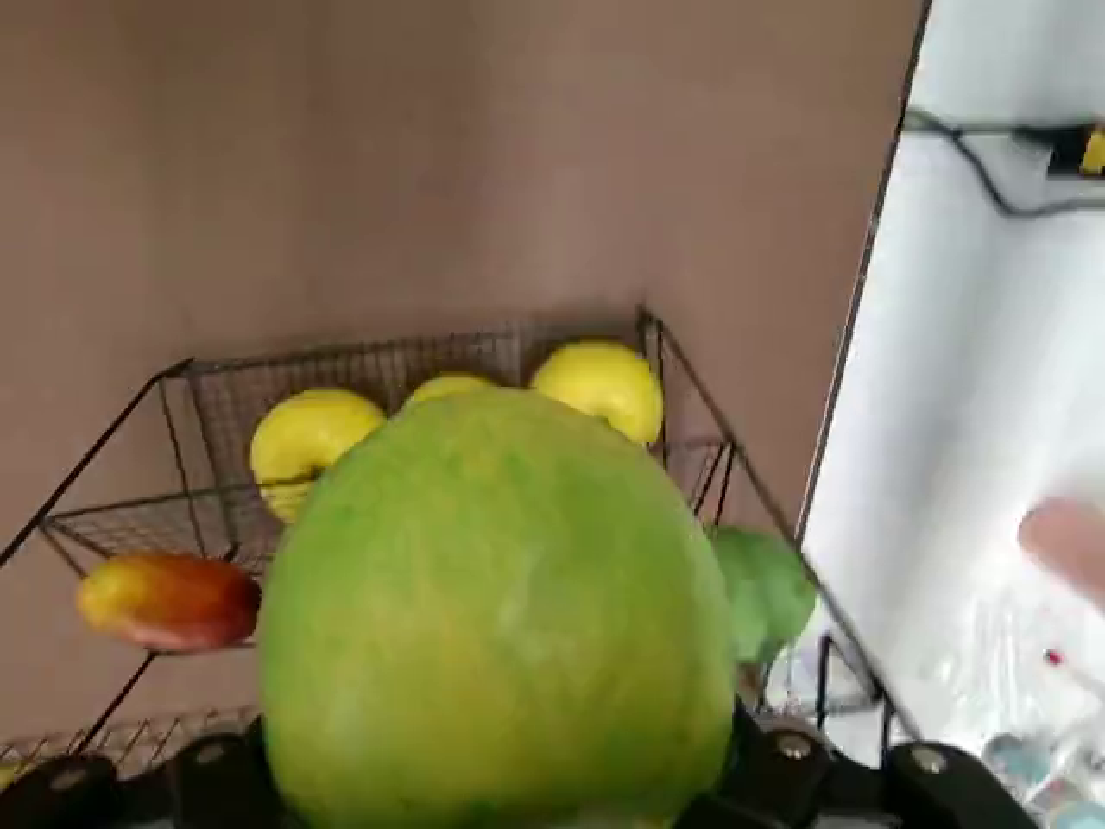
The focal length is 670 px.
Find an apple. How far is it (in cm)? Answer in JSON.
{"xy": [596, 375], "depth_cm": 50.3}
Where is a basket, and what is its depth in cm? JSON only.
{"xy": [163, 482], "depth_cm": 58.3}
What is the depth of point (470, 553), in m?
0.089
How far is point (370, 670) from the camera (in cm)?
8.6
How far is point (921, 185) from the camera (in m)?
0.588
